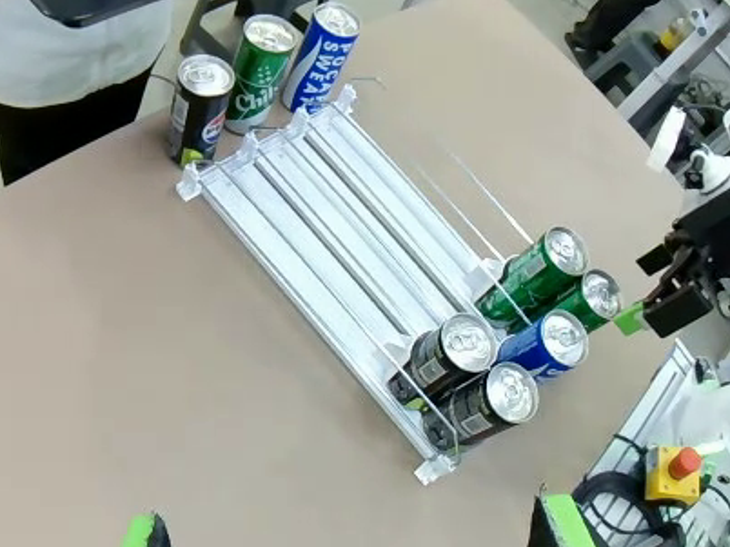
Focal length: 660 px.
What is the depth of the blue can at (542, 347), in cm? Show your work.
Physical size ≈ 4.9 cm
Edge pixels: (528, 325), (558, 373)
Size in the image = √((558 - 528)² + (373 - 325)²) = 57 px
Distance from the camera = focal length · physical size / size in the image = 660 · 4.9 / 57 = 56.7 cm
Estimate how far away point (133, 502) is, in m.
0.522
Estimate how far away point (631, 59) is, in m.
2.090
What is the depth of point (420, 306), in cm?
66.7
